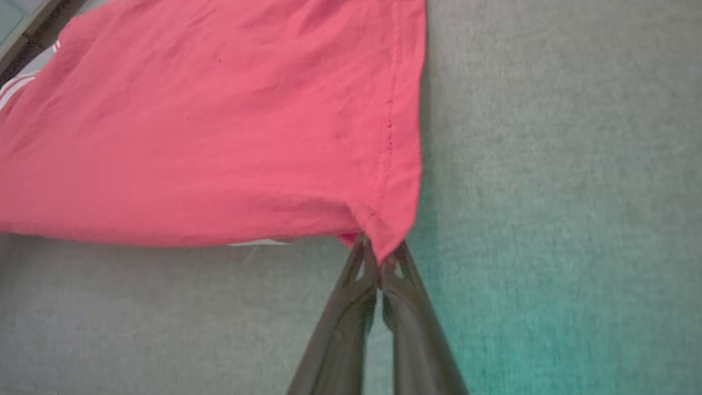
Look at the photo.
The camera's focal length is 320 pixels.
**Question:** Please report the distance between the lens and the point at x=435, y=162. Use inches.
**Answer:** 5.1

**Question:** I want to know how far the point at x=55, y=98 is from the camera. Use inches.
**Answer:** 11.5

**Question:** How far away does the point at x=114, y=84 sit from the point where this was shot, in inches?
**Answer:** 10.0

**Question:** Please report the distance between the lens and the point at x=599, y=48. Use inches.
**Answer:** 4.8

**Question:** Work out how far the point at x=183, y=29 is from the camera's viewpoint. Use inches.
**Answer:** 9.7

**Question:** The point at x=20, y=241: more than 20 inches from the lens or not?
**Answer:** no

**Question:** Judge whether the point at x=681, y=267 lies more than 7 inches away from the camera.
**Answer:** no

